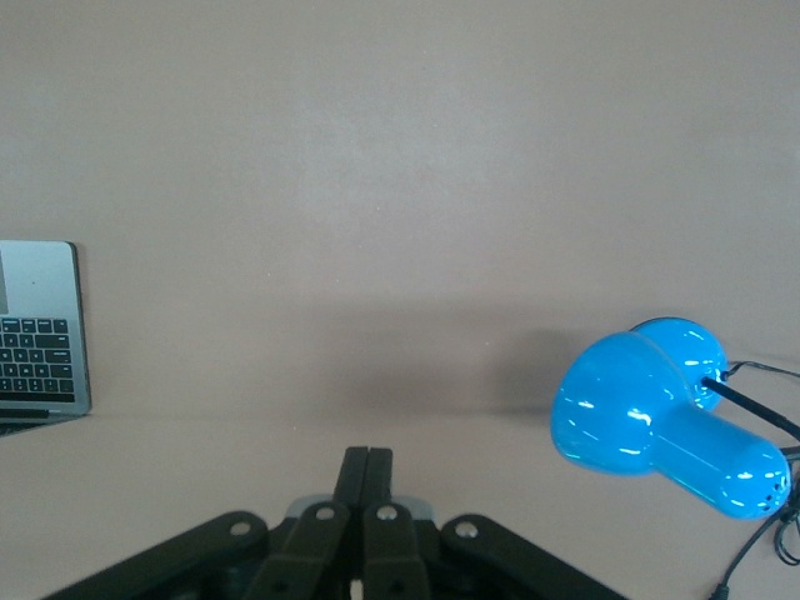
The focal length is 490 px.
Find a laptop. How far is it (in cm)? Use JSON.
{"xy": [43, 344], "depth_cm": 57.2}
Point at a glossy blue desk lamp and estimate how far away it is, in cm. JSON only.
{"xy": [638, 396], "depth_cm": 34.1}
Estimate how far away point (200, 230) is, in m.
0.56
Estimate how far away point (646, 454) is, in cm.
33.5
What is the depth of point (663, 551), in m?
0.62
